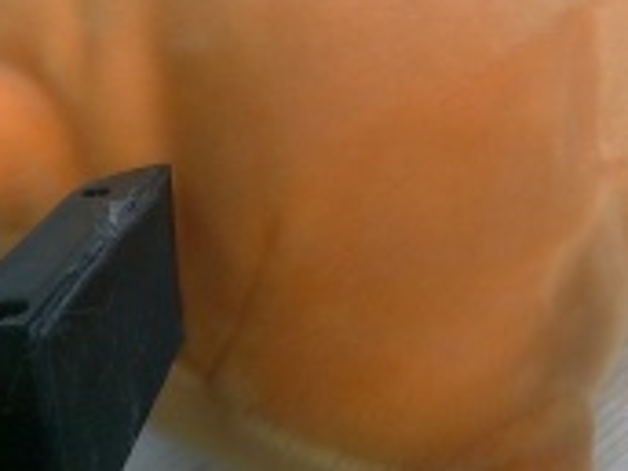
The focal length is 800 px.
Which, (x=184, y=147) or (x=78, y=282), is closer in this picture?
(x=78, y=282)

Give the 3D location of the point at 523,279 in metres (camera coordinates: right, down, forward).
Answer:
(0.030, 0.006, 0.111)

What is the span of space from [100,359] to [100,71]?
54 millimetres

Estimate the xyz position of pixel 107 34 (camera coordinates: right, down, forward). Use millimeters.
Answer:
(-30, -29, 117)

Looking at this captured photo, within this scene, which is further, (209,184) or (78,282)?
(209,184)

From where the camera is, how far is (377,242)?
11.3 centimetres

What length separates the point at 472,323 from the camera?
110 mm

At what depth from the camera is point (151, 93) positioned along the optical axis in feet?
0.368

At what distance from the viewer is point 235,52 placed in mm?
112

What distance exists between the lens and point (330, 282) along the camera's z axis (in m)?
0.114

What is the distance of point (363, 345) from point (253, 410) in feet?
0.062

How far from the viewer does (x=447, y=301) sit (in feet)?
0.362

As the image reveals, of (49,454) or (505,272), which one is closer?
(49,454)

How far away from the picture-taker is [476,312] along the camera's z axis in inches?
4.32

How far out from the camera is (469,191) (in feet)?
0.369

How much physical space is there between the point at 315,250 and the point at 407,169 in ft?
0.058

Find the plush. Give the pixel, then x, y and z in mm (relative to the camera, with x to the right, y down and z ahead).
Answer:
(348, 100), at (5, -20, 116)

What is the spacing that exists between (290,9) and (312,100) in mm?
15
